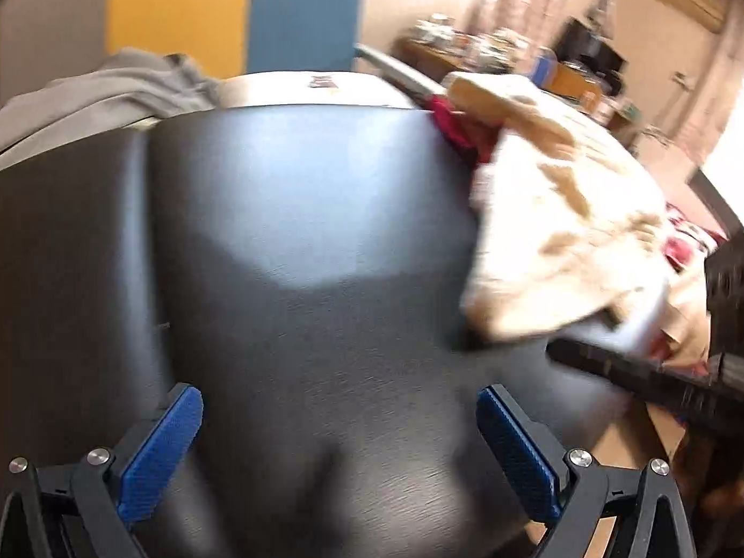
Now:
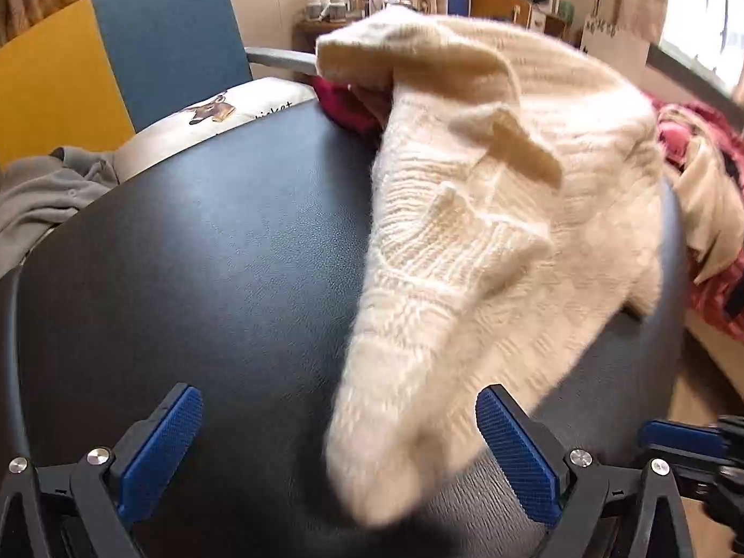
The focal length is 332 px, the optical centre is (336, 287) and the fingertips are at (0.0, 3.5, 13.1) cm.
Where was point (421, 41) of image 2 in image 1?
[534, 109]
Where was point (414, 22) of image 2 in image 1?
[535, 97]
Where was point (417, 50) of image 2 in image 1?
[530, 114]
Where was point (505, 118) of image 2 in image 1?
[568, 172]
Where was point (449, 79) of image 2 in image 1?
[542, 138]
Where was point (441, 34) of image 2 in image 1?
[547, 109]
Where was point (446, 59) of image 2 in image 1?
[546, 127]
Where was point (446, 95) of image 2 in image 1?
[537, 146]
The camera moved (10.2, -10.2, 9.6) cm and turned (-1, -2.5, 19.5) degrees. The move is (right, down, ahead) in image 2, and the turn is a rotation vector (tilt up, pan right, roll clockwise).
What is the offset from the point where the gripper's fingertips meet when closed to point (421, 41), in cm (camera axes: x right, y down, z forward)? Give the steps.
Match in image 1: (534, 109)
Lens distortion: too large to triangulate
Depth ≈ 19.3 cm
Right of the camera ≈ 6.4 cm
Down from the camera ≈ -18.5 cm
From the fingertips = (right, down, depth) - fingertips = (6.4, -18.5, 19.3) - (0.0, 3.5, 13.1) = (6.4, -22.0, 6.2) cm
Would the fingertips close on that exact spot? no
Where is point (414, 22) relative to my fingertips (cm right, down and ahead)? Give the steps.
Match in image 1: (535, 97)
Lens distortion: too large to triangulate
Depth ≈ 19.5 cm
Right of the camera ≈ 6.2 cm
Down from the camera ≈ -21.0 cm
From the fingertips = (right, down, depth) - fingertips = (6.2, -21.0, 19.5) - (0.0, 3.5, 13.1) = (6.2, -24.5, 6.4) cm
Would the fingertips close on that exact spot? no
